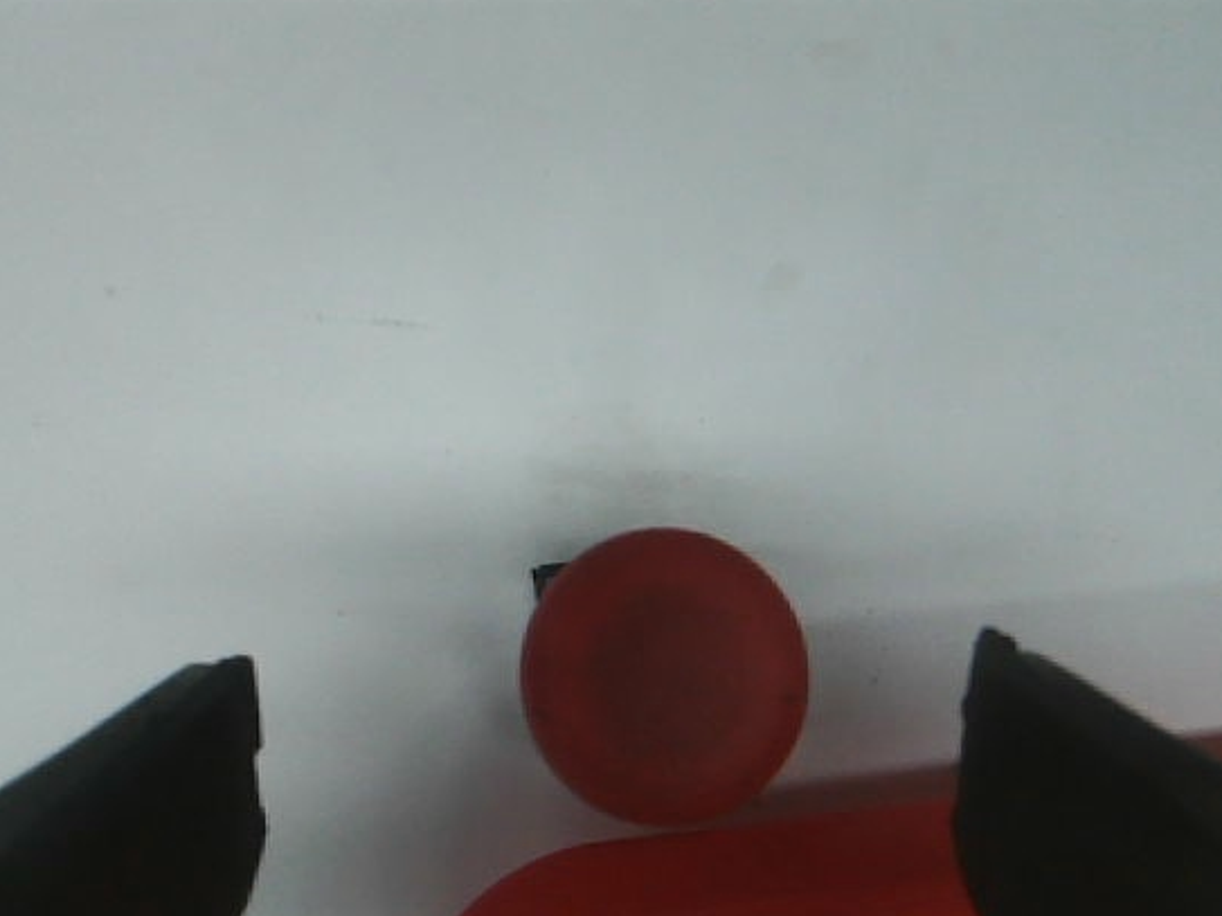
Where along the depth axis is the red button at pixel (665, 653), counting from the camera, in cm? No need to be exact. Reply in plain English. The red button at pixel (665, 653) is at a depth of 15 cm.
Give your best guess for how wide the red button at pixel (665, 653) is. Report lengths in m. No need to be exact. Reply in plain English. To fit around the red button at pixel (665, 653), the fingers should spread 0.04 m.
